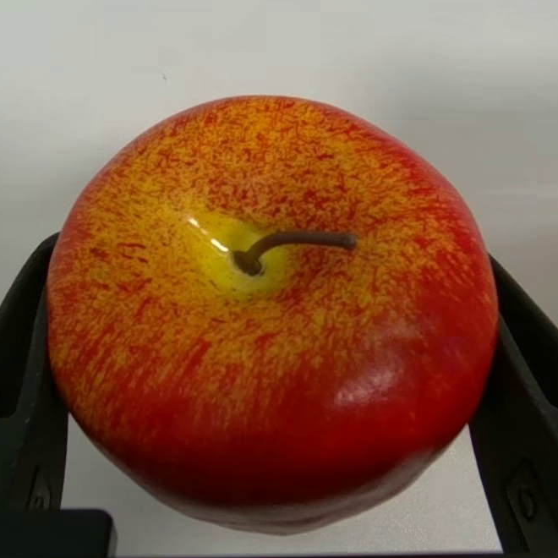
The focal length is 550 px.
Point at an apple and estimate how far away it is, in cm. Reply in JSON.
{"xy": [334, 349], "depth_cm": 6.9}
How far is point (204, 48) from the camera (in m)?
0.19
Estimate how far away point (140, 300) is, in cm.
7.6
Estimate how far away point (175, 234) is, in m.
0.08
